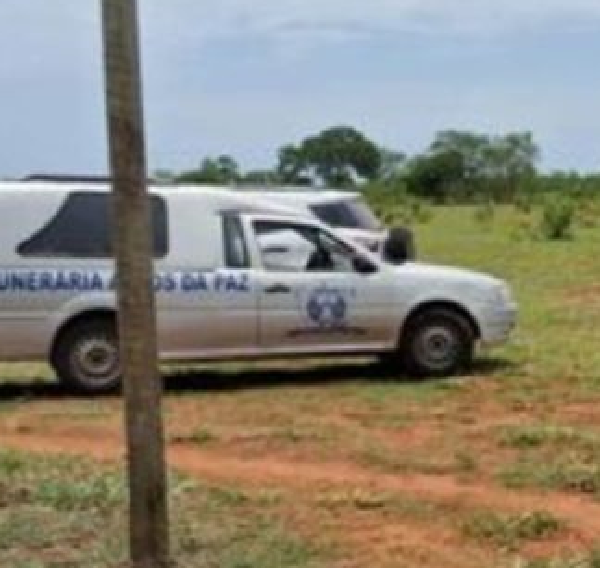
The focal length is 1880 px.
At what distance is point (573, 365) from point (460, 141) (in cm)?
5616

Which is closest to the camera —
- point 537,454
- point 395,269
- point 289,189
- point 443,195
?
point 537,454

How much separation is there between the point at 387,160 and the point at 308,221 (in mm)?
59332

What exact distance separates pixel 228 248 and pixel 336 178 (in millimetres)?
53921

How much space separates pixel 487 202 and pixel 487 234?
15.8m

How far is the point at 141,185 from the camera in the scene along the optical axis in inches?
284

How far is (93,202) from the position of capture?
14.8 m

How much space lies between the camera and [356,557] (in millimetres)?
7880

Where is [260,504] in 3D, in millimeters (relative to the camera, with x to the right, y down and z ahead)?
(-196, 1084, 9211)

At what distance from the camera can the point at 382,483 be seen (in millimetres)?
9937

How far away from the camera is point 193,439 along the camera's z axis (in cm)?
1188

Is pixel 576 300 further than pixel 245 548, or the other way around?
pixel 576 300

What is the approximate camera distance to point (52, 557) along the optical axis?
7.96 m

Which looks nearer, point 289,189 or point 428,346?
point 428,346

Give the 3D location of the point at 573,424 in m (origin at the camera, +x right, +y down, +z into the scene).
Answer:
(1.77, 0.91, 12.18)

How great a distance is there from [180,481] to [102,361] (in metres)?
4.86

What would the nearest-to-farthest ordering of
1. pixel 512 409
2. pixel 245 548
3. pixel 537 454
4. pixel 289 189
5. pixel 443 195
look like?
1. pixel 245 548
2. pixel 537 454
3. pixel 512 409
4. pixel 289 189
5. pixel 443 195

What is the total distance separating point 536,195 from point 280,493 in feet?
183

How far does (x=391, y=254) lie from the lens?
56.0 ft

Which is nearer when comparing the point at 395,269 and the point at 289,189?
the point at 395,269

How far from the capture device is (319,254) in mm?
15261

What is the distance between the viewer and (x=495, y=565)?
25.1ft

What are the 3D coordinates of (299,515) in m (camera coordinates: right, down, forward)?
(0.00, 1.10, 8.93)
